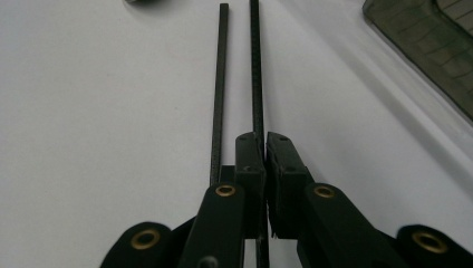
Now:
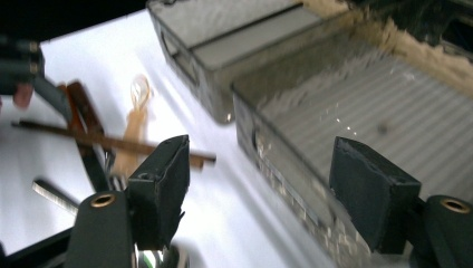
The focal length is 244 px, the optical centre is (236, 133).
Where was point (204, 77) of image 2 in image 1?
out of view
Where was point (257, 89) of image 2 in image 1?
out of view
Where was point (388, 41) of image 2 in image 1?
out of view
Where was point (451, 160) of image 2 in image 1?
out of view
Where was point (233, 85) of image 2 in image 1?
out of view
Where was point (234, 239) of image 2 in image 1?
out of view
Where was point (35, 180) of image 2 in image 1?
out of view
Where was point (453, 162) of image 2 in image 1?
out of view
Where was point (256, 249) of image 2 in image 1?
out of view
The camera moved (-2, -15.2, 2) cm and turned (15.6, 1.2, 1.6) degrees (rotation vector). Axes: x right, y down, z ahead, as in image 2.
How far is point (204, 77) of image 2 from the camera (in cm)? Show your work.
In image 1: out of view, so can't triangulate
Estimated depth ≈ 21.5 cm
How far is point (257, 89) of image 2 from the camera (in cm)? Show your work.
In image 1: out of view, so can't triangulate
Estimated depth ≈ 21.1 cm
